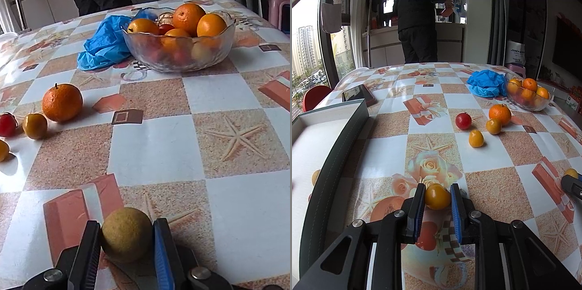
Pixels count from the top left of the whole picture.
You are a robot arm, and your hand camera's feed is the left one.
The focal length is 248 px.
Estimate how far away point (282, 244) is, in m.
0.106
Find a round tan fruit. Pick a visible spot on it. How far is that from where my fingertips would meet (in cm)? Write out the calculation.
Where the fingertips would meet: pixel (127, 234), depth ≈ 12.9 cm
Round tan fruit: pixel (126, 233), depth ≈ 10.5 cm
Forward = object depth - fingertip depth = 10.5 - 12.9 = -2.4 cm
Right of the fingertips ≈ -0.1 cm
Down from the fingertips ≈ -0.7 cm
Total distance = √(forward² + right² + down²) = √((-2.4)² + (-0.1)² + (-0.7)²) = 2.5 cm
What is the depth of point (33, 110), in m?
0.253
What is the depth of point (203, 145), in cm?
16.5
